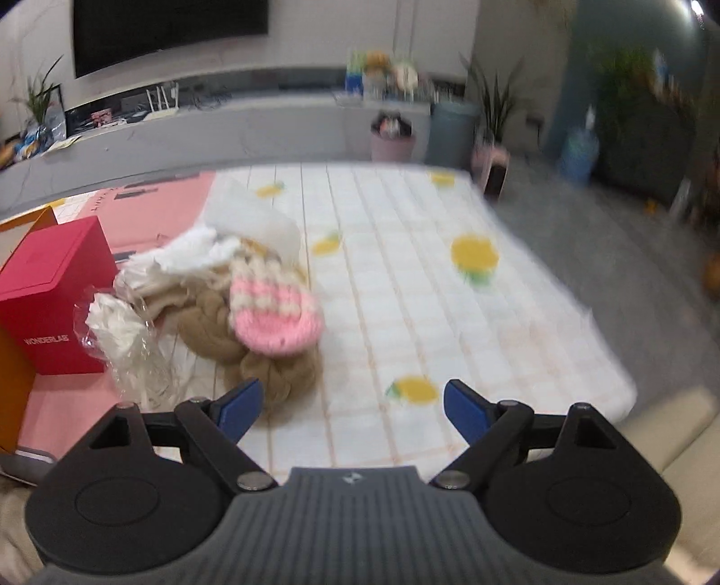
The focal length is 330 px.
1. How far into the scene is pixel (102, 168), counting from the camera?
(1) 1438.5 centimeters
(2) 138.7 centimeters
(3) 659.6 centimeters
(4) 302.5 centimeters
(2)
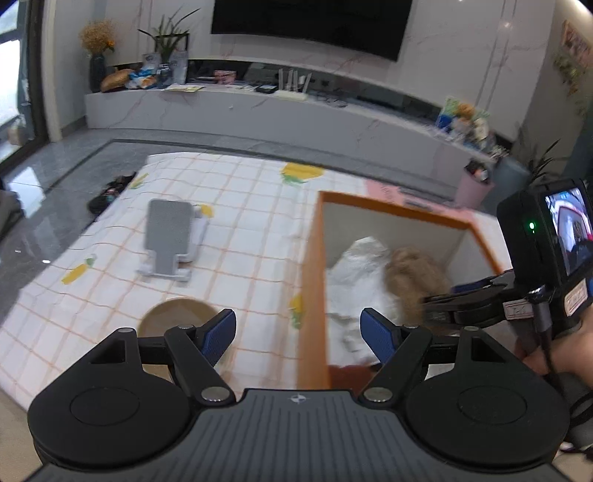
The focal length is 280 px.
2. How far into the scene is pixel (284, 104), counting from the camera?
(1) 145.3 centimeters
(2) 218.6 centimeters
(1)
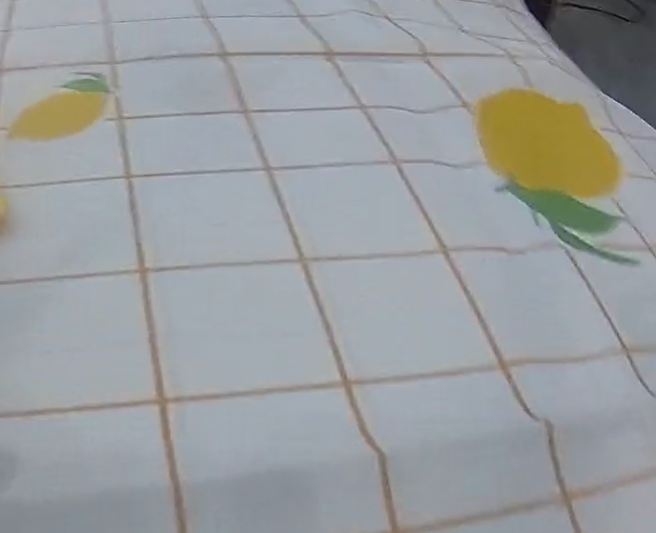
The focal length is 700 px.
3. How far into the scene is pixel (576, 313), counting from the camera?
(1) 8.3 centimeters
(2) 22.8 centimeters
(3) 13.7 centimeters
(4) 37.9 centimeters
(2)
